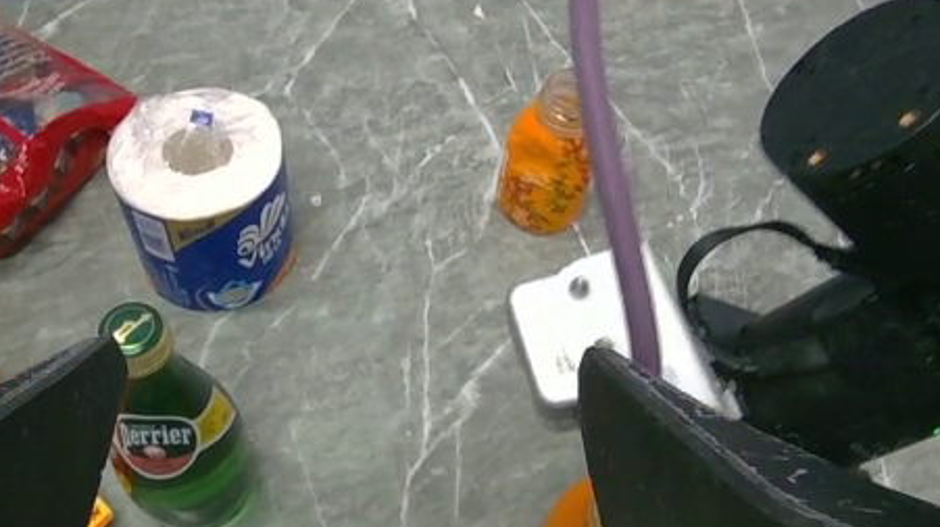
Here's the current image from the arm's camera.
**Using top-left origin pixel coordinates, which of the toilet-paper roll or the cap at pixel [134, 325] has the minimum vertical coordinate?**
the toilet-paper roll

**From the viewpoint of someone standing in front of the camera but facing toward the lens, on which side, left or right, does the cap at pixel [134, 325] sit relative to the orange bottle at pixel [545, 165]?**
right

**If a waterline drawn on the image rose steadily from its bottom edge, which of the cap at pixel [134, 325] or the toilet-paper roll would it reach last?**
the toilet-paper roll

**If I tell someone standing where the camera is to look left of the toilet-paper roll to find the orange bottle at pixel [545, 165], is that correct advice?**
no

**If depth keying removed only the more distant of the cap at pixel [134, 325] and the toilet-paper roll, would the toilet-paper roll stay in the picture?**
no

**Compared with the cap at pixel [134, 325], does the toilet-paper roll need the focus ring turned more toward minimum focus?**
no

